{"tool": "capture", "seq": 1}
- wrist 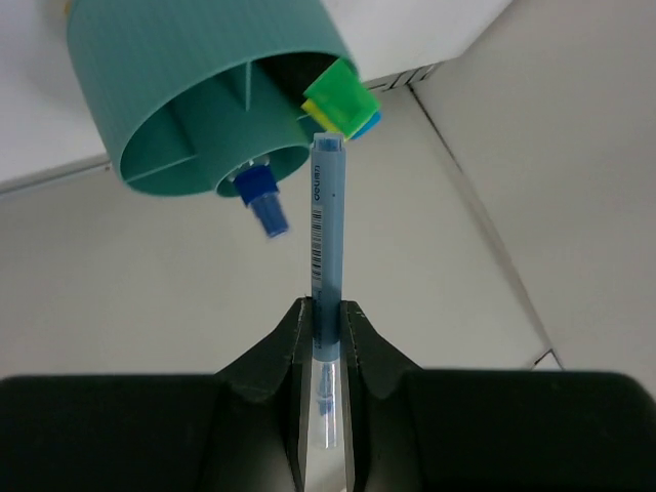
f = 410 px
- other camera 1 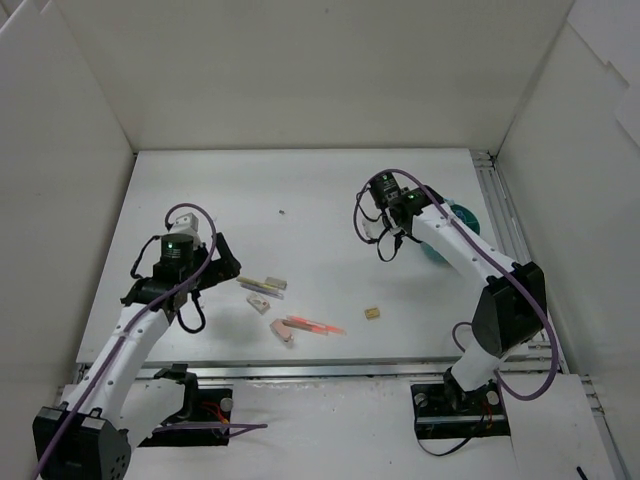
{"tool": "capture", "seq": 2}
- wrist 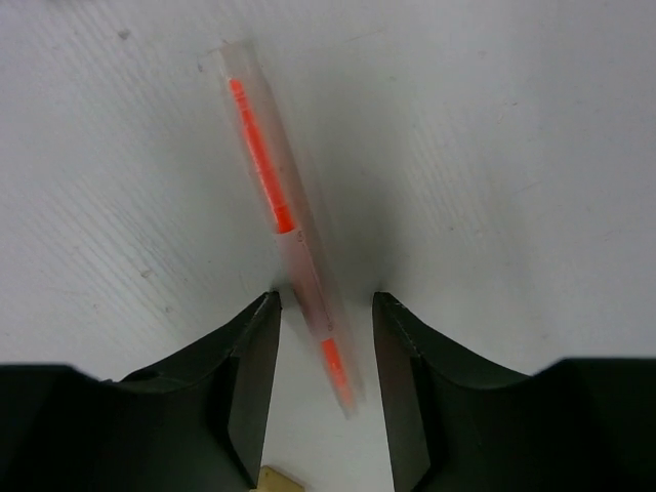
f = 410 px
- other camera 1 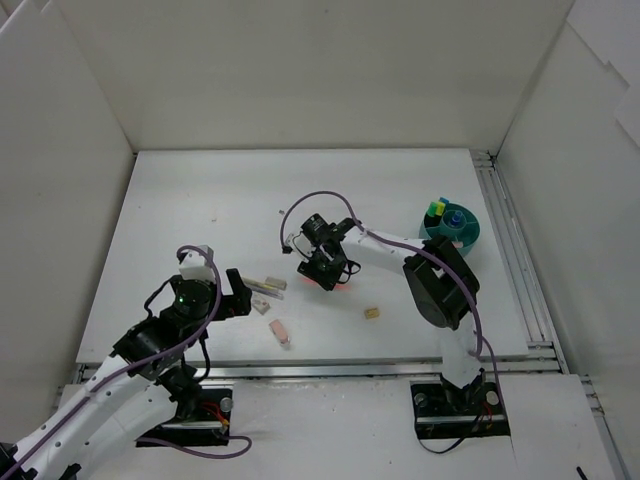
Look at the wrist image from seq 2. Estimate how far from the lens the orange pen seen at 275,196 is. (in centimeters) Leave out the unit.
12.8

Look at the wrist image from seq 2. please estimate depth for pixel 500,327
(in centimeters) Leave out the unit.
16.0

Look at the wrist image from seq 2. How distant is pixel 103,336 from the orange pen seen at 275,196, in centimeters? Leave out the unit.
9.5

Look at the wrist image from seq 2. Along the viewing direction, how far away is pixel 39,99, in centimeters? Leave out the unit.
11.1

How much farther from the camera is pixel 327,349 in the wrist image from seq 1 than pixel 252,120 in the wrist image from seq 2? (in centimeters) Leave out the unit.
3.0

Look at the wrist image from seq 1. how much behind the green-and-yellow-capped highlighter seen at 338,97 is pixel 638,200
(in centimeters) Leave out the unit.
21.5

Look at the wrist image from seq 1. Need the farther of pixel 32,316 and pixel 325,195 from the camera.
pixel 32,316

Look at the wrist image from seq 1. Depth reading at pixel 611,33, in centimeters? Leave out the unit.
38.7

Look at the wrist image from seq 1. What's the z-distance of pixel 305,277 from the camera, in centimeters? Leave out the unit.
52.9

